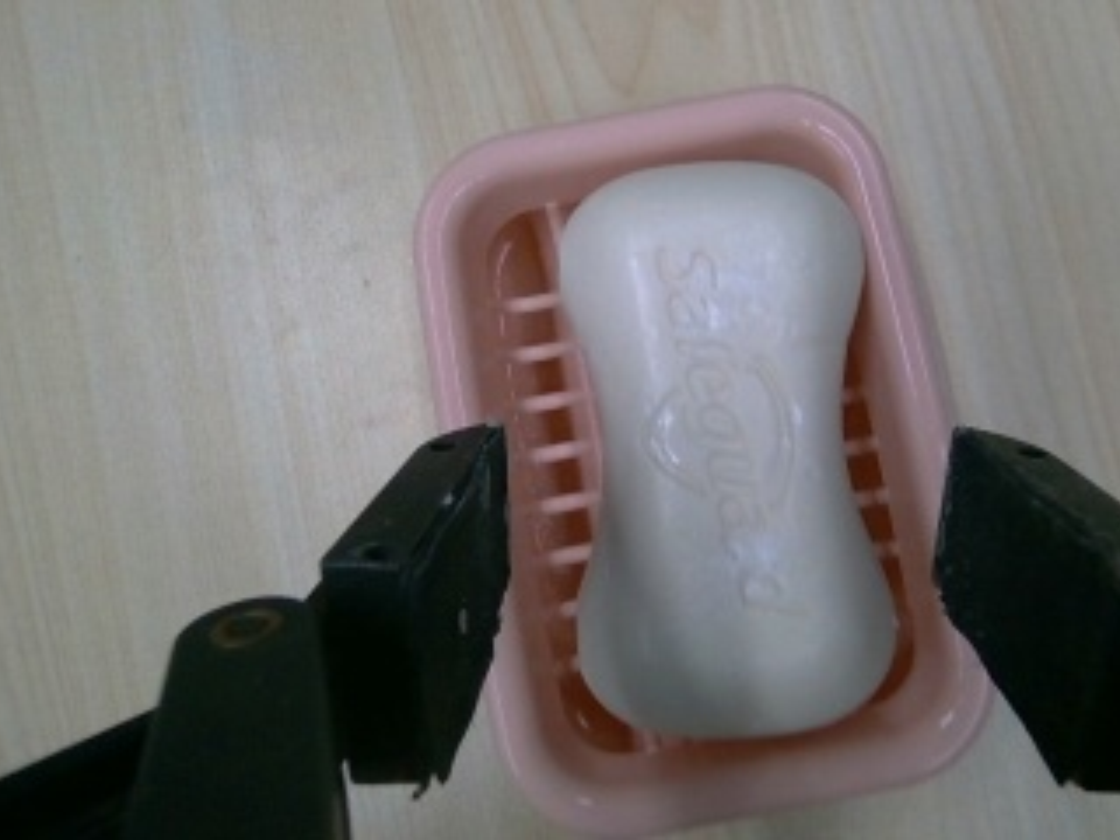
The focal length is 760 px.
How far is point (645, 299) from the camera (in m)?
0.12
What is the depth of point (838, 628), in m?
0.11
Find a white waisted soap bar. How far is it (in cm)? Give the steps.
Location: (736, 603)
Edge pixels: (714, 167), (741, 736)
Size in pixels = √((741 − 714)² + (736 − 167)²) = 570 px
Real size ≈ 9.0 cm
Depth = focal length × real size ÷ size in pixels = 760 × 9.0 ÷ 570 = 12.0 cm
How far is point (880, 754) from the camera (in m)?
0.12
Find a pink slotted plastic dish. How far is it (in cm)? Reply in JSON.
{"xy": [617, 778], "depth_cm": 12.7}
